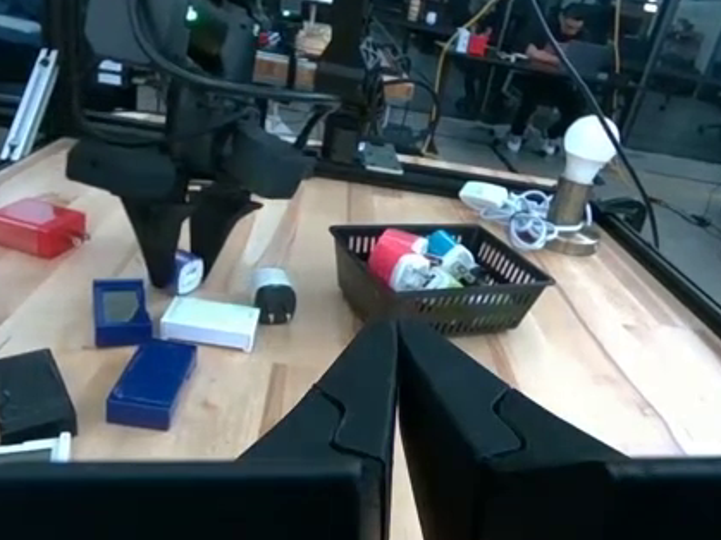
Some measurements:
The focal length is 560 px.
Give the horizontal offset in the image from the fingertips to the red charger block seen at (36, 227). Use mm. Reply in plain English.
Just about 261 millimetres left.
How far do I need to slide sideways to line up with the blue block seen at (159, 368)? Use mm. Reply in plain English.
About 126 millimetres left.
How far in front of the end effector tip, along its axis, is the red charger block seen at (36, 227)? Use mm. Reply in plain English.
Roughly 321 millimetres.
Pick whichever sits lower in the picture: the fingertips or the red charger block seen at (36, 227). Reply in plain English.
In the picture, the fingertips appear lower than the red charger block seen at (36, 227).
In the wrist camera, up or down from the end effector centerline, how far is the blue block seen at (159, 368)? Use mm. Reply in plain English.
Shift 120 millimetres down to line up.
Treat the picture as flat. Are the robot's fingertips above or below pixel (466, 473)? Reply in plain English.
The robot's fingertips appear above pixel (466, 473) in the picture.
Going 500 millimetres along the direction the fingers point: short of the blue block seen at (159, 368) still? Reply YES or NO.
NO
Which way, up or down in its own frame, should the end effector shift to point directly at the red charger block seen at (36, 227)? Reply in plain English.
The gripper should go down.
